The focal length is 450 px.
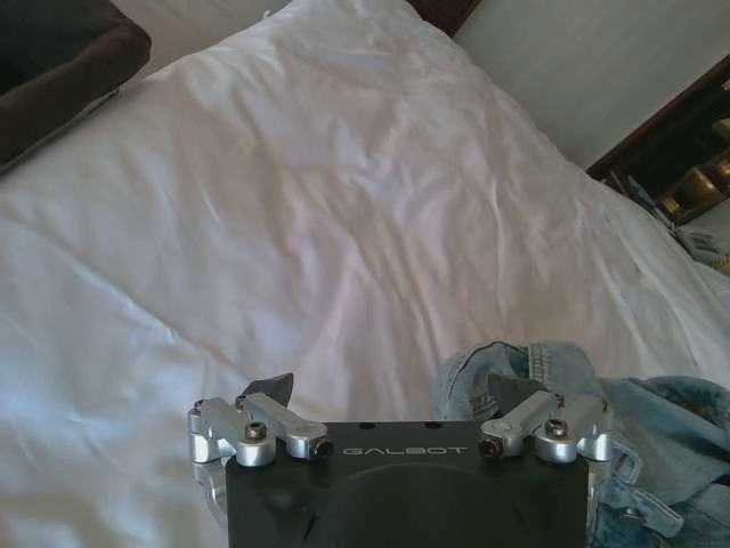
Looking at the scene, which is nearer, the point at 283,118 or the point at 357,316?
the point at 357,316

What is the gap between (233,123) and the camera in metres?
0.423

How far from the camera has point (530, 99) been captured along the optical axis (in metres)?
3.369

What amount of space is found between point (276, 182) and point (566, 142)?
3.663 m

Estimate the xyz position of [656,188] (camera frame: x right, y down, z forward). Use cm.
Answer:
(224.4, -70.2, 345.2)

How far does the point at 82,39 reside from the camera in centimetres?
35.0

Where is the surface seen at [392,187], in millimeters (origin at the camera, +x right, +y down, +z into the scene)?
(33, -117, 572)

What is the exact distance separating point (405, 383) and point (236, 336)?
0.154 m

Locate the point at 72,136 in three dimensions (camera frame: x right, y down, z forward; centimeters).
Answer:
(-19.0, -9.2, 28.8)

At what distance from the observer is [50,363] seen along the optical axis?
0.214 m

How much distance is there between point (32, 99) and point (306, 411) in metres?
0.253

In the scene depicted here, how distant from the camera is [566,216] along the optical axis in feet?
3.476

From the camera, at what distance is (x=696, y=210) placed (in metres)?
2.352

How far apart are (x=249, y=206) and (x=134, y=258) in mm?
117

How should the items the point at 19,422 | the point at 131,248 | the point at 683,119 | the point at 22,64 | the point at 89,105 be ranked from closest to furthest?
the point at 19,422 → the point at 131,248 → the point at 89,105 → the point at 22,64 → the point at 683,119

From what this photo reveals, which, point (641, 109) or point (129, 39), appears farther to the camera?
point (641, 109)

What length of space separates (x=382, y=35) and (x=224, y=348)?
2.889 feet

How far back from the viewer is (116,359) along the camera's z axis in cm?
23.7

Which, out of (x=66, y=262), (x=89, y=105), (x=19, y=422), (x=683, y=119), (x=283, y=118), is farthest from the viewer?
(x=683, y=119)

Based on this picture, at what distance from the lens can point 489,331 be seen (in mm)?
510

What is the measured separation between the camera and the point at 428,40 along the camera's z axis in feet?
3.839

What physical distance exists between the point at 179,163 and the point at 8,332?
16.7 cm
